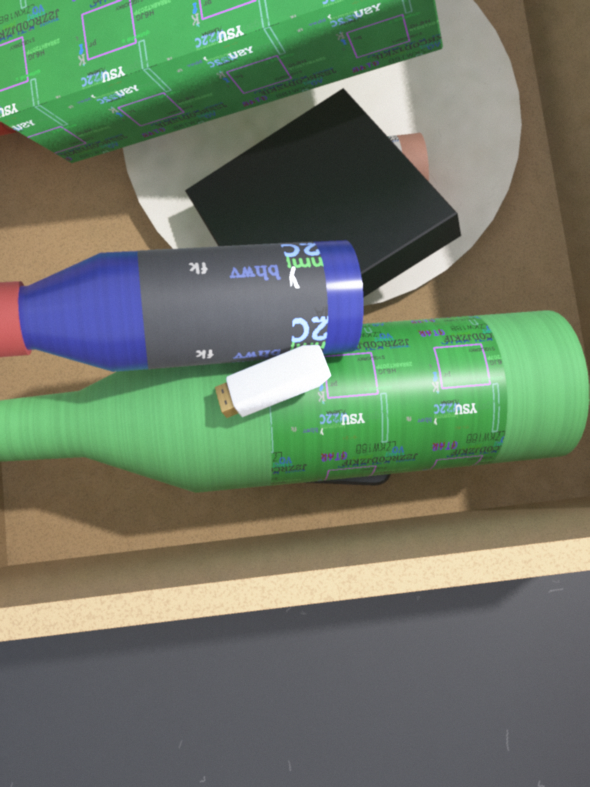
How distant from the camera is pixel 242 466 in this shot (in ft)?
1.039

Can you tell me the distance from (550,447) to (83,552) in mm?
283

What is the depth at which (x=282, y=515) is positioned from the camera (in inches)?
17.31

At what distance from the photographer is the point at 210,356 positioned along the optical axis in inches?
11.30

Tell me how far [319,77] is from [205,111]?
64mm

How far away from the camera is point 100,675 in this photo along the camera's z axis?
0.430 m

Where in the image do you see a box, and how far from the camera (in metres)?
(329, 193), 0.380 metres

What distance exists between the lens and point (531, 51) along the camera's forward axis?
0.481 meters

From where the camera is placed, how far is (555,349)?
32.9 centimetres

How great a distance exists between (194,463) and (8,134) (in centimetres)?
28.8

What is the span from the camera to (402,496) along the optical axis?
17.36 inches

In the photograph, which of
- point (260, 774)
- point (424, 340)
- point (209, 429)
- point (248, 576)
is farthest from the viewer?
point (260, 774)

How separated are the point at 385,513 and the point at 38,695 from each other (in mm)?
240

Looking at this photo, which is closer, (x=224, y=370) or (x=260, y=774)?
(x=224, y=370)

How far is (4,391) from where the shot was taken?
0.451 metres

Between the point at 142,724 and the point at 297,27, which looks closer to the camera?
the point at 297,27

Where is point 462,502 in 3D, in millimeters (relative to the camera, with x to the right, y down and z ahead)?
(105, 68, 440)

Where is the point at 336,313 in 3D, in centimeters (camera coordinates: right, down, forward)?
(1.7, -3.3, 28.5)
